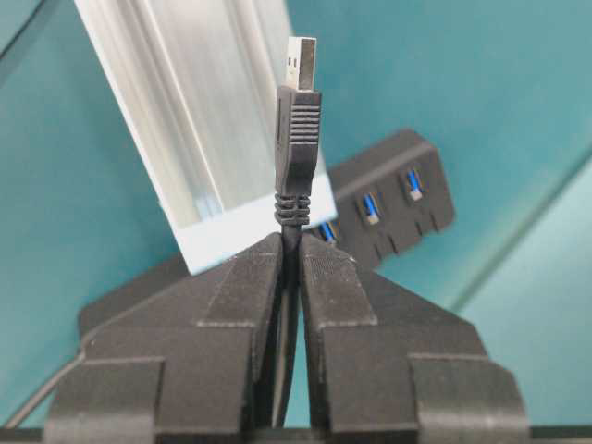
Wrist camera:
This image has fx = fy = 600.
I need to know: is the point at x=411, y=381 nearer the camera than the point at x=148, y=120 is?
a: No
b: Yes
b
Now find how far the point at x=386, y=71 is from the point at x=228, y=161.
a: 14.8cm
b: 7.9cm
b
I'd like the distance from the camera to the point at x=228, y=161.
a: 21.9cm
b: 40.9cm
a
